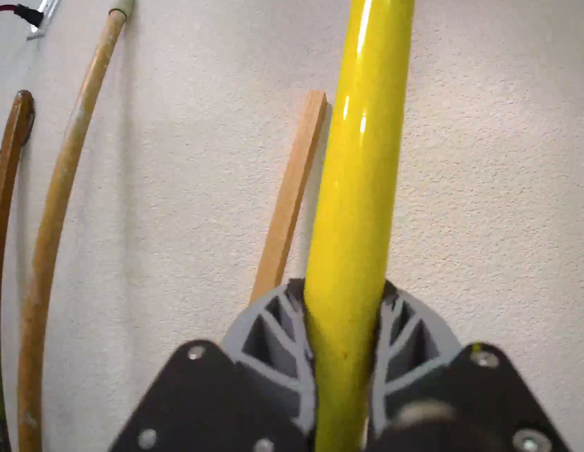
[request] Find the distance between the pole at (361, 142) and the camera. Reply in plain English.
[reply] Estimated at 10.9 cm.
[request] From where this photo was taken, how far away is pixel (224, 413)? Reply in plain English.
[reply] About 6.6 cm from the camera.
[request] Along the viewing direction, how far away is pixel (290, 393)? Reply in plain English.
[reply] Pixel (290, 393) sits about 7.6 cm away.
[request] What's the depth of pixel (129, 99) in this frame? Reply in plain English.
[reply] Roughly 47.5 cm from the viewpoint.
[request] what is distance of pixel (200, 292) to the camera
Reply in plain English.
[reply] Close to 40.0 cm.
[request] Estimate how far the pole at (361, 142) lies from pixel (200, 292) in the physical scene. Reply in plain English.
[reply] It's about 33.3 cm.
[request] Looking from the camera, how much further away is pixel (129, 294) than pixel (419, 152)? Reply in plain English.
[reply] Looks like 9.2 cm.
